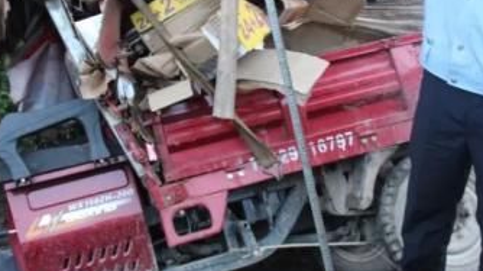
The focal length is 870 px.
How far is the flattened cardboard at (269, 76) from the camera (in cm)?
310.0
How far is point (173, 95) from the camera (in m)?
3.107
